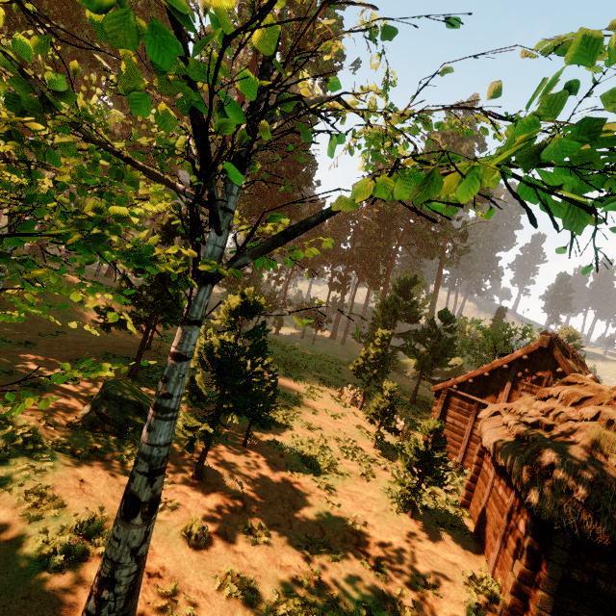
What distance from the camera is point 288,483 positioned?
1112cm

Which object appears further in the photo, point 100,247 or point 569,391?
point 569,391

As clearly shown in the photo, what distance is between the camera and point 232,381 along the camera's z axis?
9008mm

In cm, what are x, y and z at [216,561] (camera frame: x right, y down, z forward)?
(-213, 588, 714)

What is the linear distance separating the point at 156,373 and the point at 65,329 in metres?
8.15

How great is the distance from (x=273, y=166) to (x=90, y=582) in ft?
113

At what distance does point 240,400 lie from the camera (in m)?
9.20

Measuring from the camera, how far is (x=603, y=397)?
894 cm

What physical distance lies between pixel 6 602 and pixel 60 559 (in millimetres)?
759

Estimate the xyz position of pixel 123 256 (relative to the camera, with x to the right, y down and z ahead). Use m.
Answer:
(-1.80, -0.50, 3.00)

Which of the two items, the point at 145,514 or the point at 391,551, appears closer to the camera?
the point at 145,514

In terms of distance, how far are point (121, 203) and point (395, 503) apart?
13023 millimetres

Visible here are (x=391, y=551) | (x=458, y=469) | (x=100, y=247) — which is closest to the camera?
(x=100, y=247)

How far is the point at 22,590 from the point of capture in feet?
16.9

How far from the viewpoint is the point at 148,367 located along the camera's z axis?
58.0ft

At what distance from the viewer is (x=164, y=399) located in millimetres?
4551

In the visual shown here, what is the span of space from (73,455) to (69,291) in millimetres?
9200

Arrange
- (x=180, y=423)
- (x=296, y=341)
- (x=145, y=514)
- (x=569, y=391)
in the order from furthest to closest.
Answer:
(x=296, y=341), (x=569, y=391), (x=180, y=423), (x=145, y=514)

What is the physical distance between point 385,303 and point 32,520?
96.3ft

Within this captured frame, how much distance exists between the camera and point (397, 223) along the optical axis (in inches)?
2279

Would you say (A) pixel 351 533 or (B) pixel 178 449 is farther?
(B) pixel 178 449

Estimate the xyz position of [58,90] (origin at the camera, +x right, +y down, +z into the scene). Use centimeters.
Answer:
(-305, -265, 376)

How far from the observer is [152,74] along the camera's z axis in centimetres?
3116
